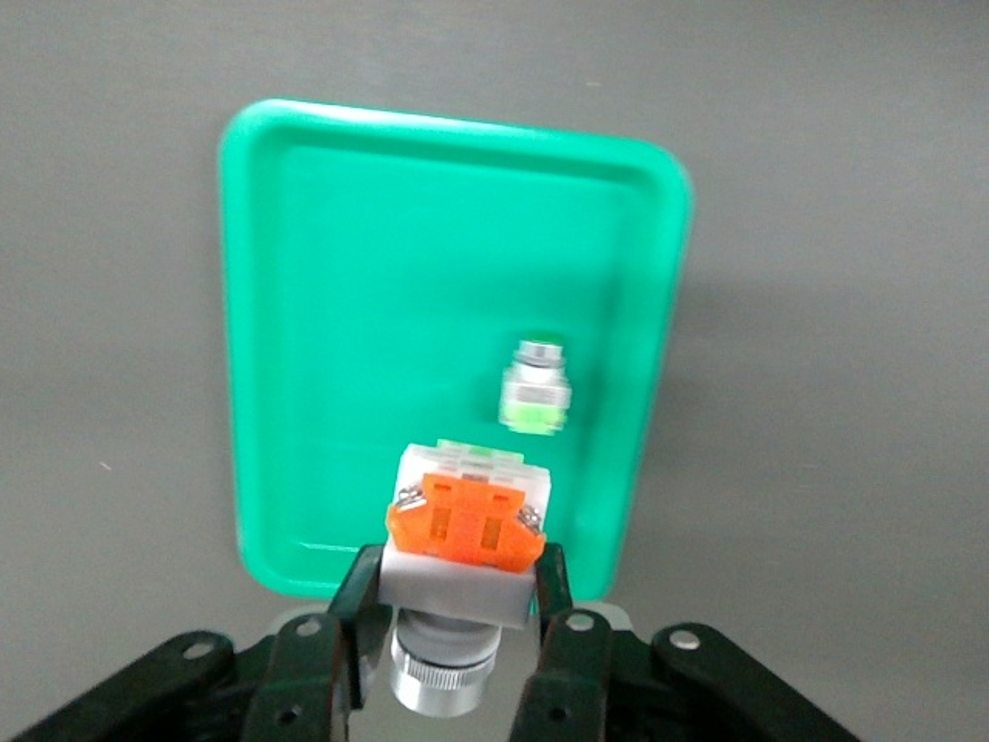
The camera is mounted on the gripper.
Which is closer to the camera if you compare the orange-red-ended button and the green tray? The orange-red-ended button is nearer.
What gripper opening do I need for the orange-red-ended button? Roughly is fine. The orange-red-ended button: about 2 centimeters.
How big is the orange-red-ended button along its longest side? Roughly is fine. Maybe 4 centimeters.
